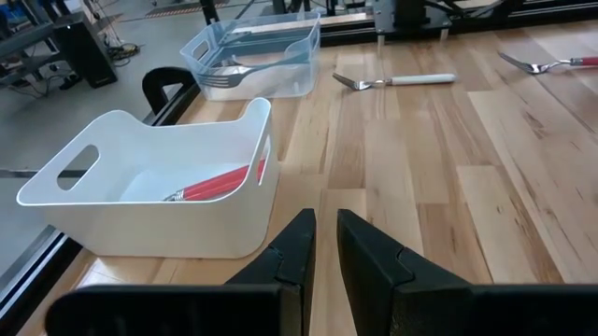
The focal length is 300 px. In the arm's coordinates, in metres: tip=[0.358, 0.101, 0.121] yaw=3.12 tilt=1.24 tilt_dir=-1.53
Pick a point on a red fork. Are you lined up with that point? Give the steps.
Red fork: at (215, 182)
Going straight down, the gripper lands: below the image
Gap right in the image ~ -0.124 m
Gap up in the image ~ 0.170 m
Image right, in the arm's axes = (cos(yaw), sin(yaw)) = (cos(3.12), sin(3.12)) = (-1.000, 0.022)
Image up, in the arm's axes = (-sin(yaw), cos(yaw)) = (-0.022, -1.000)
Move = gap right * image right + gap up * image up = -0.124 * (-1.000, 0.022) + 0.170 * (-0.022, -1.000) = (0.120, -0.173) m
Target = tip + move = (0.358, 0.101) + (0.120, -0.173) = (0.478, -0.072) m
Length of the move = sqrt(0.120**2 + (-0.173)**2) = 0.211 m
Lined up (within 0.02 m)? 0.211 >= 0.02, so no
